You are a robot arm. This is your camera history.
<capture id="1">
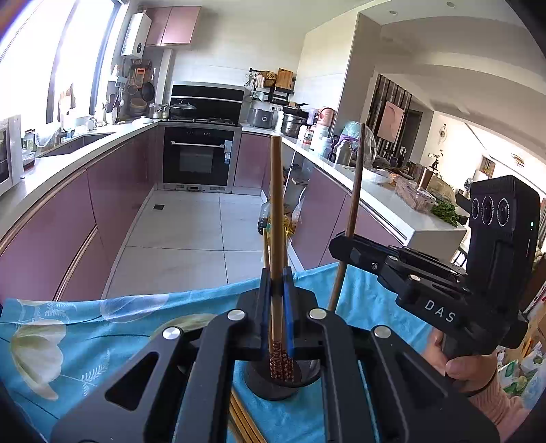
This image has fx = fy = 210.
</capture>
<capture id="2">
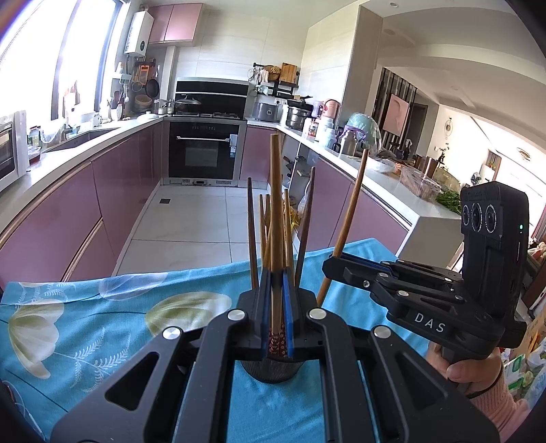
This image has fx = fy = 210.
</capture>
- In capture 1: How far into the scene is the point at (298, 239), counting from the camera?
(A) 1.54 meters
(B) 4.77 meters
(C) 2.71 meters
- A
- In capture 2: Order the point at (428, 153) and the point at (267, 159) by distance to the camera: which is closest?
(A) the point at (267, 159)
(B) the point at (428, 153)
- A
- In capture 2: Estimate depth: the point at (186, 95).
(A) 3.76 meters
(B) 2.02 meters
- B
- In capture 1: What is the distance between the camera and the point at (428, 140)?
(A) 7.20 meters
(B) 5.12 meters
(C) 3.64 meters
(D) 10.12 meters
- C
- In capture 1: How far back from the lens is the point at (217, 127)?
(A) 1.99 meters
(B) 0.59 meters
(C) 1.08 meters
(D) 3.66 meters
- A
